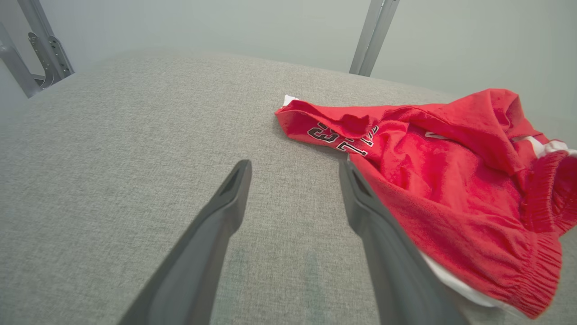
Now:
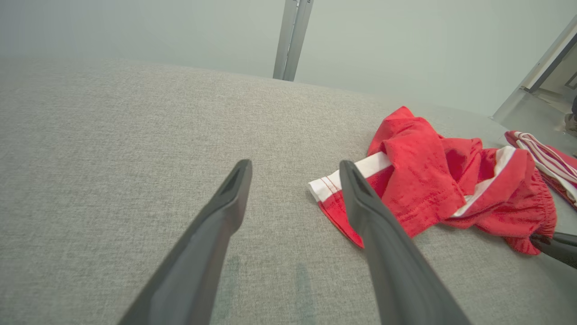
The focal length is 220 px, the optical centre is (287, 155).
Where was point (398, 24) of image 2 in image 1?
[492, 23]
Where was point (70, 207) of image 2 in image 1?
[221, 164]
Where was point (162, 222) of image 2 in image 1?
[290, 185]
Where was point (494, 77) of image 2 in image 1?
out of view
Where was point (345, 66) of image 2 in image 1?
[425, 67]
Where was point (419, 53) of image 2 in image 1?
[514, 56]
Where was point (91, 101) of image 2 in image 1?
[219, 86]
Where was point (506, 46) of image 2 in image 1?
out of view
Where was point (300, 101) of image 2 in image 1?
[391, 97]
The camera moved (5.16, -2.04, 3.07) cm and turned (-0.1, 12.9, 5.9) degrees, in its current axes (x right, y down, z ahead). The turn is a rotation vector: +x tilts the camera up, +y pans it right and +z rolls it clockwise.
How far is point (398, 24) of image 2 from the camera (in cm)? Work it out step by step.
Same point in image 1: (492, 23)
Lens distortion: too large to triangulate
Depth ≈ 65.5 cm
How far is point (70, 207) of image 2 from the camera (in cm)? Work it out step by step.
Same point in image 1: (221, 164)
Lens distortion: too large to triangulate
Depth ≈ 14.6 cm
